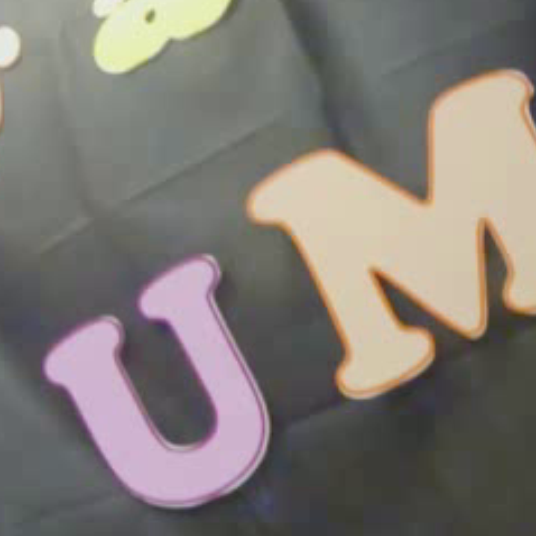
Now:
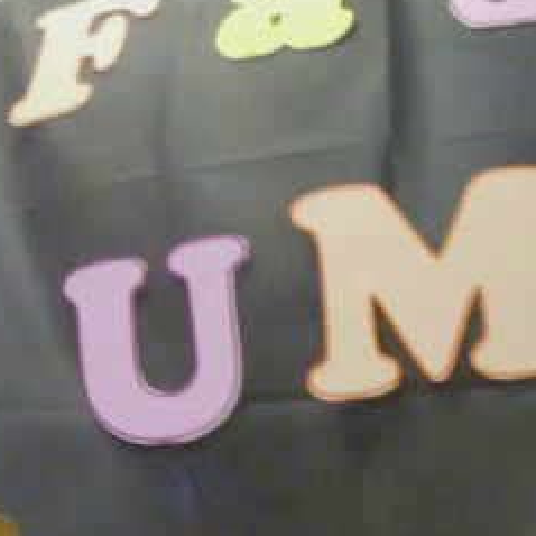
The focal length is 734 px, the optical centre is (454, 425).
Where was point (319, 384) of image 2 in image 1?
[350, 382]
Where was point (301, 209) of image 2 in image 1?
[259, 203]
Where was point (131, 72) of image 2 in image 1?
[21, 126]
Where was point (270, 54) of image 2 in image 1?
[158, 55]
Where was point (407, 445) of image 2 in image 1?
[468, 414]
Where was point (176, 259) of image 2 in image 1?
[147, 302]
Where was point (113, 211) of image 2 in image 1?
[63, 276]
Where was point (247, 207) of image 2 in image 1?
[200, 222]
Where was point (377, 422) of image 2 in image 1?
[428, 401]
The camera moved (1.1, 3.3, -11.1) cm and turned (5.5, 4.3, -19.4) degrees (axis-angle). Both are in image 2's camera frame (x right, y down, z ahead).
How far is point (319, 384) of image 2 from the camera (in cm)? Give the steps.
Match in image 1: (350, 382)
Lens distortion: too large to triangulate
Depth by eye ≈ 93.4 cm
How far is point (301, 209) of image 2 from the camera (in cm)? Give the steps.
Match in image 1: (259, 203)
Lens distortion: too large to triangulate
Depth by eye ≈ 95.5 cm
